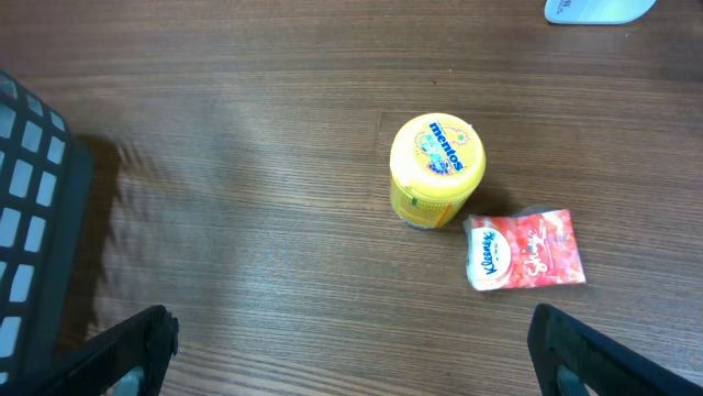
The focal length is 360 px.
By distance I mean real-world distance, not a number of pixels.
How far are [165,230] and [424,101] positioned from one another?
26.0cm

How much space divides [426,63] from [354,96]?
0.076 m

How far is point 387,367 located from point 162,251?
8.33 inches

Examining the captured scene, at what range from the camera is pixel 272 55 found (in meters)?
0.361

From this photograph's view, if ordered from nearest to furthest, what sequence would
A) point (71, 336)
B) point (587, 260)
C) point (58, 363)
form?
1. point (58, 363)
2. point (587, 260)
3. point (71, 336)

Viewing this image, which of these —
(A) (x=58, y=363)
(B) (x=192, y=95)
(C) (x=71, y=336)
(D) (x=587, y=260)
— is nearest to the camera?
(A) (x=58, y=363)

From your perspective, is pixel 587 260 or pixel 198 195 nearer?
pixel 587 260

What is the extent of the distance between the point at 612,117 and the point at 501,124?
93 millimetres

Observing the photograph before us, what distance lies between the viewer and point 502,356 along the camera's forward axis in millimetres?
256

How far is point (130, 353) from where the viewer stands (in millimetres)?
78

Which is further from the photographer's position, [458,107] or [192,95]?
[192,95]

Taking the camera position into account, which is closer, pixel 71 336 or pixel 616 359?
pixel 616 359

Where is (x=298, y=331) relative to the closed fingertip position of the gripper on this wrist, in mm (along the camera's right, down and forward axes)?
(-41, 69, 181)

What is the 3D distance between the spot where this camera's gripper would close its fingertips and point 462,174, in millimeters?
134

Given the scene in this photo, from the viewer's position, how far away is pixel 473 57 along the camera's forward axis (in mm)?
335

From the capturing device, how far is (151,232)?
1.031 feet

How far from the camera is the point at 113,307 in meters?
0.297

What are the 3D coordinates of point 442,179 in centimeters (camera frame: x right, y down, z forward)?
(5.1, -1.1, 20.2)

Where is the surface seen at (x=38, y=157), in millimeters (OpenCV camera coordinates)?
(-240, -31, 270)

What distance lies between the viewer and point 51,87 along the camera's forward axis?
378mm

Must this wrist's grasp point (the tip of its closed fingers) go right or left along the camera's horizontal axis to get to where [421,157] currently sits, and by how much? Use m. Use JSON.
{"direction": "right", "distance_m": 0.041}

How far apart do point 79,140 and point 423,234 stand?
1.141 ft

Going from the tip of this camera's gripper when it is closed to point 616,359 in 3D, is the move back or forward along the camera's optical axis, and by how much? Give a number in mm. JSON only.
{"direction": "back", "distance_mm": 30}

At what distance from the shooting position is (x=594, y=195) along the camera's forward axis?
0.933ft

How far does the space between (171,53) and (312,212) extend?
240mm

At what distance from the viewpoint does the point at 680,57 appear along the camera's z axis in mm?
313

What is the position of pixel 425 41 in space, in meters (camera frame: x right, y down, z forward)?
(0.072, -0.154, 0.347)
